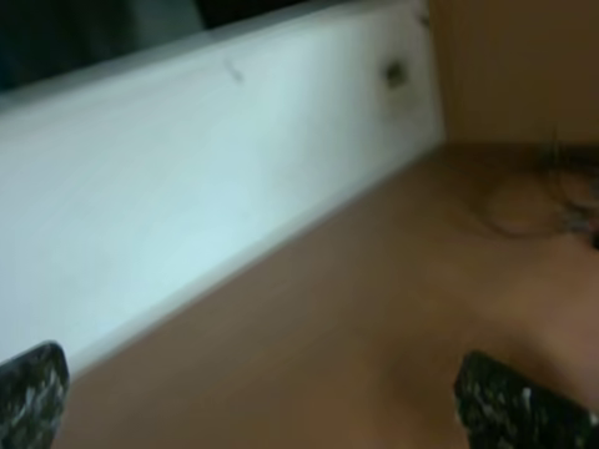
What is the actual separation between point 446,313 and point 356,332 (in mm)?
118

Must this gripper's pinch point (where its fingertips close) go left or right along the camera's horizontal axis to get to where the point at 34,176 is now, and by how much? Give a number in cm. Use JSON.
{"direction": "left", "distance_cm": 36.2}

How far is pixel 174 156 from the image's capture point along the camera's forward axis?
2.168ft

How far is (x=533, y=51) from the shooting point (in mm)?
897

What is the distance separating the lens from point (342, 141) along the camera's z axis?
0.901 meters

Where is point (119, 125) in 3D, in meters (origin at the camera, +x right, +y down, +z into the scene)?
(-0.275, -0.151, 0.598)

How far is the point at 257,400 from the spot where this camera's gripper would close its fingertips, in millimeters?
432

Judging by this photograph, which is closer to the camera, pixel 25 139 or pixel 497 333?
pixel 497 333

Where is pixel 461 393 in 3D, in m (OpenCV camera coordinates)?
(0.038, 0.040, 0.099)

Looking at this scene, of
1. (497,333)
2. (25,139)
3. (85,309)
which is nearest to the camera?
(497,333)

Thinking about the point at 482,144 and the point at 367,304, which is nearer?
the point at 367,304

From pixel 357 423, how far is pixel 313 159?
552 millimetres

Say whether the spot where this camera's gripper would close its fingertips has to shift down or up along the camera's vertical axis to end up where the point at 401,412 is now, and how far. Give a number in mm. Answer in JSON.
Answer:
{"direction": "down", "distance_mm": 161}

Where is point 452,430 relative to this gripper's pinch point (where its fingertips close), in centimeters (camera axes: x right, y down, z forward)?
(15.4, 16.5, 30.3)

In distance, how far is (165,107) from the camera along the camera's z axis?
63.8 cm

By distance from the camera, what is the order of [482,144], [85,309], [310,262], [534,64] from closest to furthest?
[85,309] → [310,262] → [534,64] → [482,144]

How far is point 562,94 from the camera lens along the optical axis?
35.19 inches

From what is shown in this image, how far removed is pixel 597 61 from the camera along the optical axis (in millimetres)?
828

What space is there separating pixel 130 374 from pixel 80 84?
1.427 ft

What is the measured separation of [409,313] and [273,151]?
1.320 feet

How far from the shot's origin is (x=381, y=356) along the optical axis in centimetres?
50.3

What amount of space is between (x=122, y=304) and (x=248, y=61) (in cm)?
47.5

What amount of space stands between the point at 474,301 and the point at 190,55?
0.568m

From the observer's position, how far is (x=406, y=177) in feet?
3.221

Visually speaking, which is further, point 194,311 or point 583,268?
point 194,311

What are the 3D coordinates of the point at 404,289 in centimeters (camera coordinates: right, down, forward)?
(15.3, 9.6, 60.6)

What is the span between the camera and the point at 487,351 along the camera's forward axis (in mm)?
472
